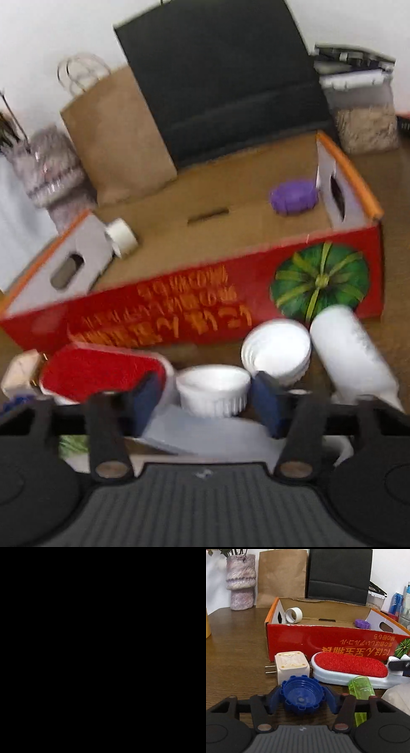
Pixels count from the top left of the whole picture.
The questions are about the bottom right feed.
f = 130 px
The depth of the surface at (315, 649) is 21.7 centimetres.
The camera's distance to the cream plug adapter located at (292, 666) comes out to 16.8 centimetres.
The z-distance from the camera to the white tape roll located at (293, 615) is 37.5 centimetres.
As the crow flies, the surface at (283, 629) to the cream plug adapter located at (292, 666) is 5.8 centimetres.
The depth of the red cardboard box located at (339, 642) is 21.4 centimetres.
